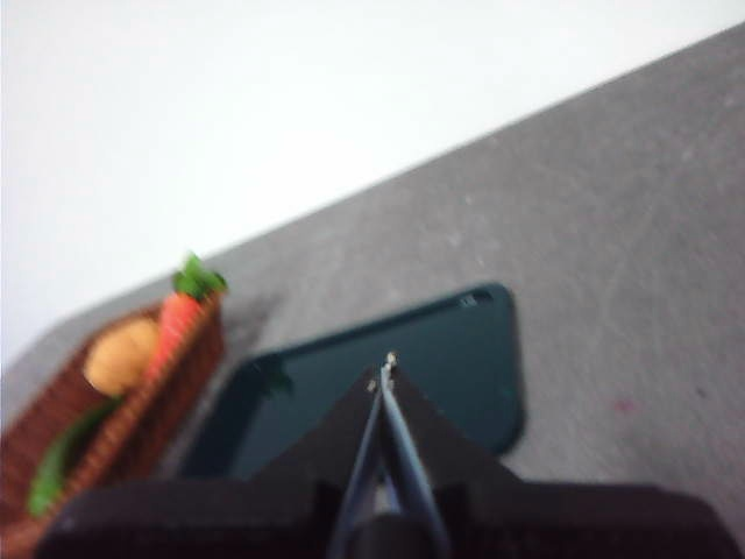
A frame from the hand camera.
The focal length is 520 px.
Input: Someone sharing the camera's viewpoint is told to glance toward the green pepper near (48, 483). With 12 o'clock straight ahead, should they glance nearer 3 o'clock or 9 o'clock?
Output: 9 o'clock
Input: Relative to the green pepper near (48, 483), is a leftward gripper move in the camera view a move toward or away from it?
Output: Toward
